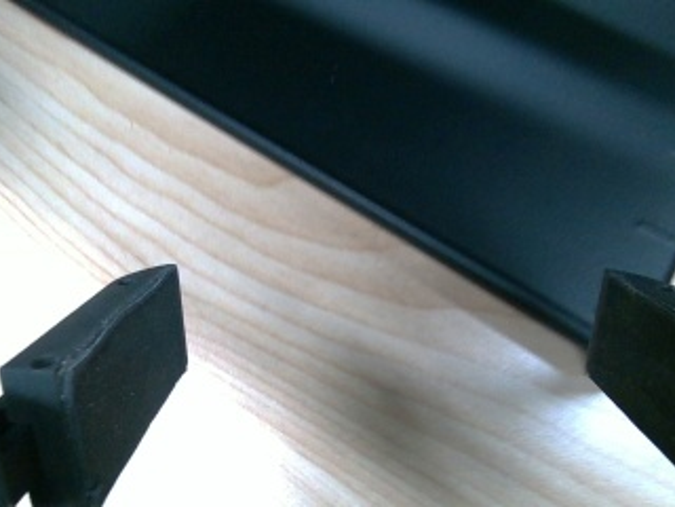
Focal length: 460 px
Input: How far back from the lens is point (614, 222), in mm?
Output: 191
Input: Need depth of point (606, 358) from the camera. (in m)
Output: 0.088
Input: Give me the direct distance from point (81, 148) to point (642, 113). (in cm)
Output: 26.3
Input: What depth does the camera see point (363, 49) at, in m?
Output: 0.218
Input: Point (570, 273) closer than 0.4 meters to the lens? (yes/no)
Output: yes
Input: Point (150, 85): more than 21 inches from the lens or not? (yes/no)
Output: no
